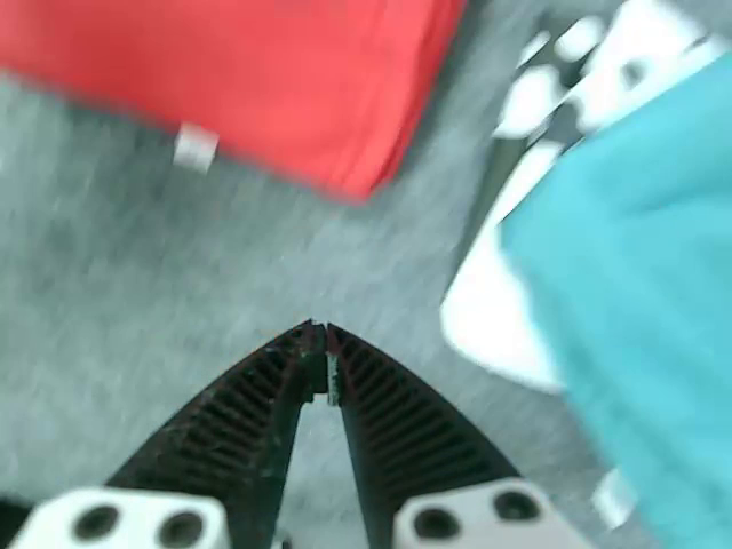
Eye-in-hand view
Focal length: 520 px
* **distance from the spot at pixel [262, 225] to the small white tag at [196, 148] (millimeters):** 41
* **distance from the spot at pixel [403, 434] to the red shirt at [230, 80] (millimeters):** 144
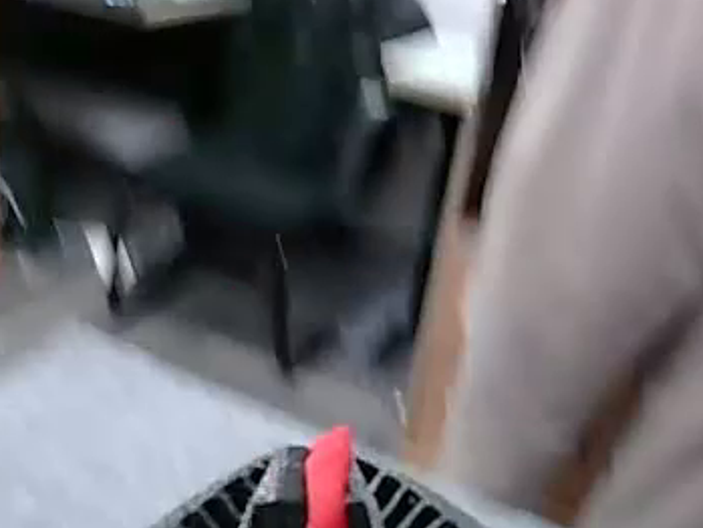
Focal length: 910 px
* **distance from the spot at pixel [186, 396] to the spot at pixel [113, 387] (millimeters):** 46
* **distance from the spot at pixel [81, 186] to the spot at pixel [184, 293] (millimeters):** 355
